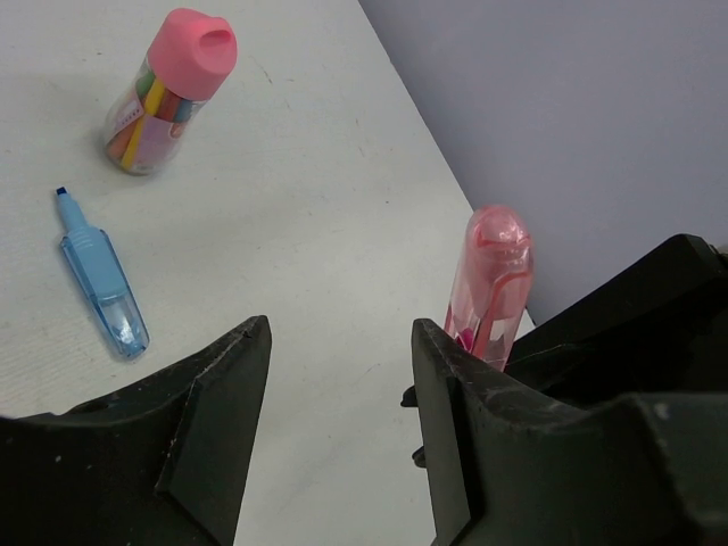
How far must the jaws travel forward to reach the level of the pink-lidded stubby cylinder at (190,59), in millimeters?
160 mm more.
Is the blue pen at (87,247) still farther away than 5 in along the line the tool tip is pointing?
Nope
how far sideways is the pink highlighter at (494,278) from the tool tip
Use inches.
About 1.5 in right.
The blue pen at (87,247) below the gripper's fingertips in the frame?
Nope.
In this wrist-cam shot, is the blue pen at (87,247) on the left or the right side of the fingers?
Going by the photo, left.
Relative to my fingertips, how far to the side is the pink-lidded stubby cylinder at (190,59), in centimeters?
It comes to 8.5 cm left.
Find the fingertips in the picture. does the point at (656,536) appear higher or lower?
The point at (656,536) is lower in the picture.
